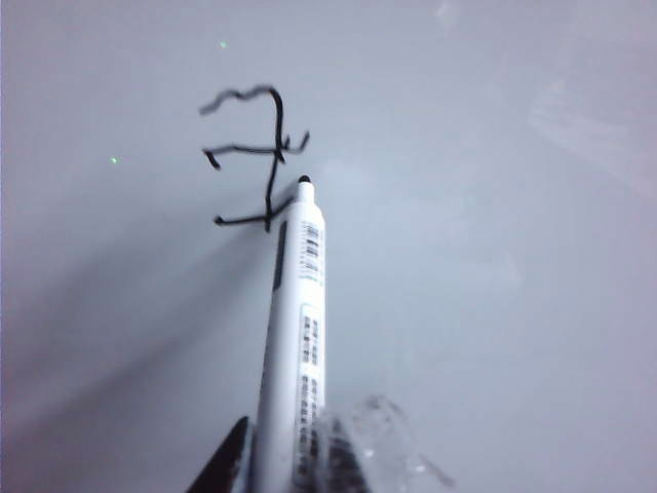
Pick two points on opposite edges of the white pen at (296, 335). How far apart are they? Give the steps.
Physical span ≈ 1.4 cm
Opposite edges: (268, 332), (325, 339)
Span in pixels = √((325 - 268)² + (339 - 332)²) = 57 px
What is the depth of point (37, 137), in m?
0.18
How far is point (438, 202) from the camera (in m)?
0.17
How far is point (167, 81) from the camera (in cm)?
16.8
